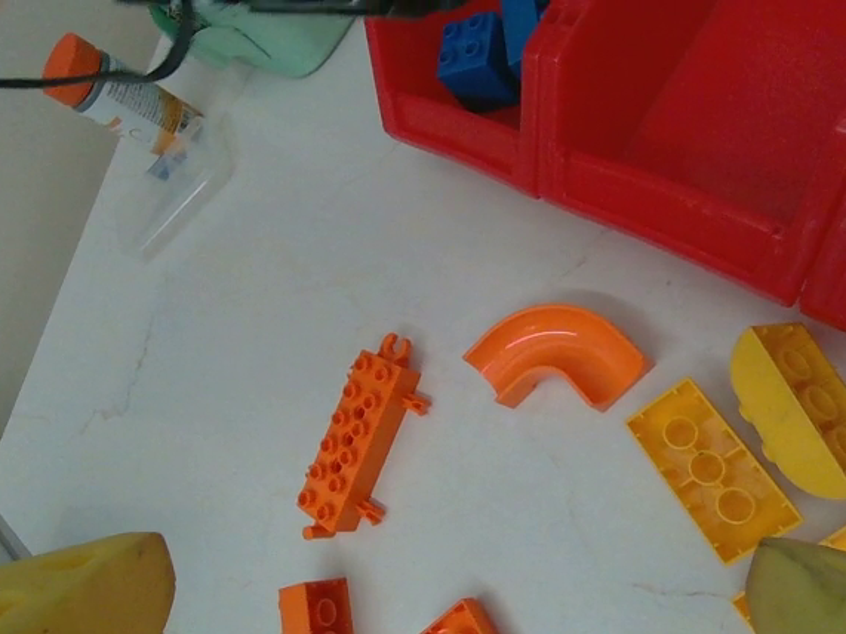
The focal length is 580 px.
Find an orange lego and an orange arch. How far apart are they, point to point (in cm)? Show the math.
Orange lego: at (377, 399), depth: about 30.8 cm
Orange arch: at (554, 339), depth: about 27.0 cm
Gap across the image: about 9.2 cm
Depth gap = 30.8 - 27.0 = 3.8 cm
Straight-line distance = sqrt(gap across the image^2 + depth gap^2) = sqrt(9.2^2 + 3.8^2) = 10.0 cm
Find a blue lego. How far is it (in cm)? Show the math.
Location: (476, 74)
Edge pixels: (437, 75), (506, 56)
Span in pixels = sqrt((506 - 437)^2 + (75 - 56)^2) = 72 px
Physical span: about 3.7 cm
Distance = focal length * physical span / span in pixels = 580 * 3.7 / 72 = 29.8 cm
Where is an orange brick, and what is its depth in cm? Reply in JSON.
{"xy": [314, 608], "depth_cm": 29.3}
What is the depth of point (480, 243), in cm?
32.3
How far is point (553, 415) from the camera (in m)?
0.276
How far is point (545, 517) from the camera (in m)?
0.266
